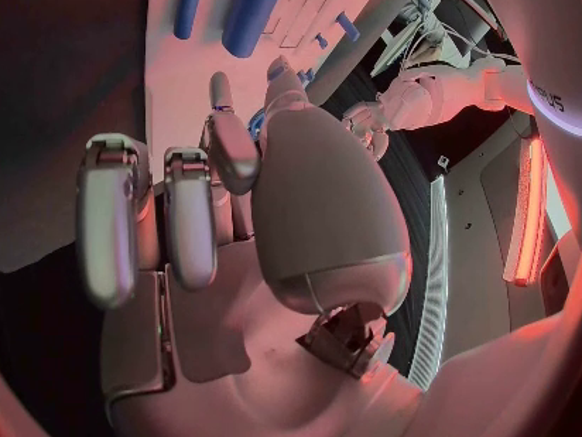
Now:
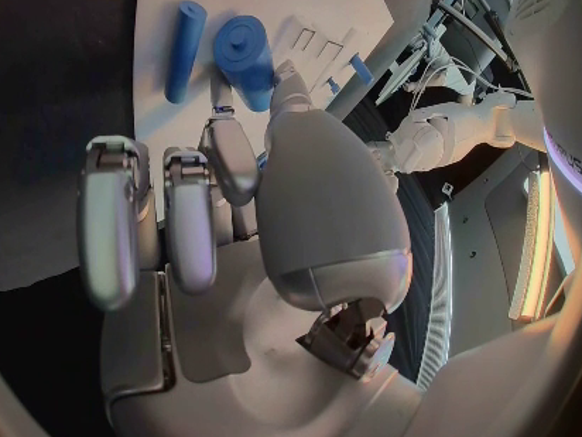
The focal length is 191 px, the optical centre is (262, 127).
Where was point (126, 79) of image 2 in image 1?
[141, 20]
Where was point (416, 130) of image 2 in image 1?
[404, 88]
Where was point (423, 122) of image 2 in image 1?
[411, 81]
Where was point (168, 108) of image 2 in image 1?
[176, 48]
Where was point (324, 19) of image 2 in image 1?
out of view
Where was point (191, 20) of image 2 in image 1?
out of view
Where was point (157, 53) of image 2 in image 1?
out of view
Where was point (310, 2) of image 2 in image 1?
out of view
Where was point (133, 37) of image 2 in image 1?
out of view
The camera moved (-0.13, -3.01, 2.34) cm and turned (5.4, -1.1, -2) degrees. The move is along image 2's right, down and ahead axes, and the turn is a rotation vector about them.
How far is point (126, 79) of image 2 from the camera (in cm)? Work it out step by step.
Match in image 1: (141, 20)
Lens distortion: too large to triangulate
Estimated depth: about 9.5 cm
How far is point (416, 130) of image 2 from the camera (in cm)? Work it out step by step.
Match in image 1: (404, 88)
Lens distortion: too large to triangulate
Estimated depth: about 33.6 cm
